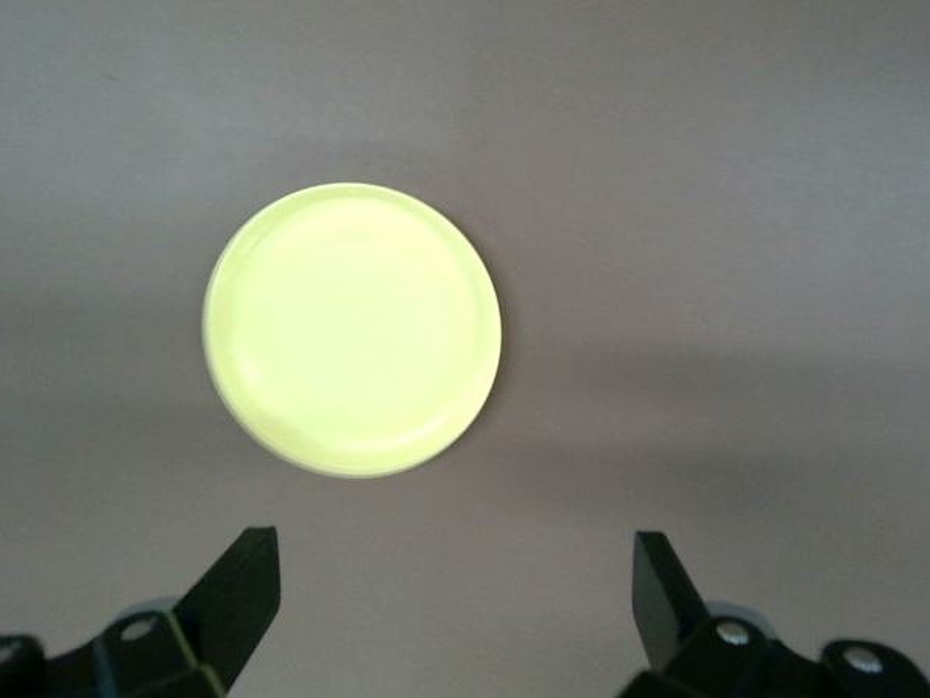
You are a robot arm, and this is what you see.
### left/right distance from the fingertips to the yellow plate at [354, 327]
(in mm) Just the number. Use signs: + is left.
+83

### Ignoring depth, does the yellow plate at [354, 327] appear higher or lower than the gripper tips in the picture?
higher

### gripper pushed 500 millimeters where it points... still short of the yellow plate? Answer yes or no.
no

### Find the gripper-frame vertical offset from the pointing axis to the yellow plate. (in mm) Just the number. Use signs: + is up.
+32

